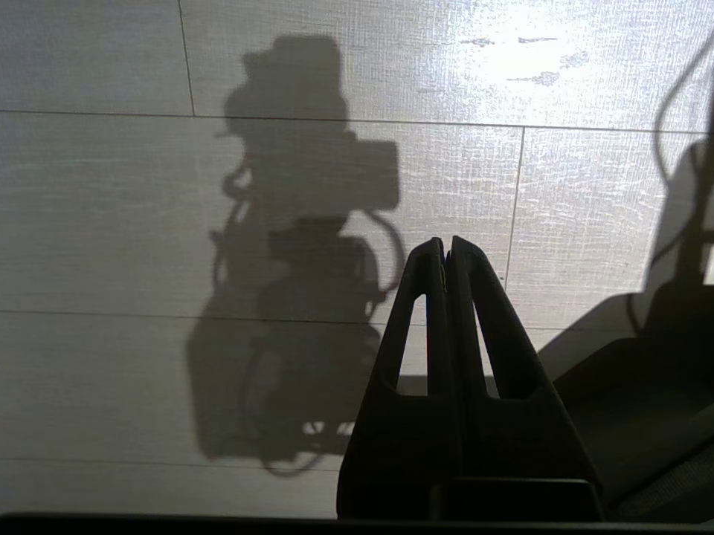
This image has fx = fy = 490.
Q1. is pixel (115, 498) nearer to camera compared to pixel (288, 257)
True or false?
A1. false

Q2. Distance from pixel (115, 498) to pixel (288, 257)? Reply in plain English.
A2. Estimated: 40.5 centimeters.

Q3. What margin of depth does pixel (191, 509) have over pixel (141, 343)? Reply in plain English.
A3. My estimate is 8.3 centimeters.

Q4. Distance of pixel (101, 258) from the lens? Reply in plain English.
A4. 49.4 centimeters or so.

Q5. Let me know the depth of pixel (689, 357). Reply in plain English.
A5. I'd say 46.2 centimeters.

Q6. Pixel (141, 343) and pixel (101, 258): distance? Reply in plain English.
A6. It's about 9.7 centimeters.

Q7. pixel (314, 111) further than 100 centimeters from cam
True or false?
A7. false

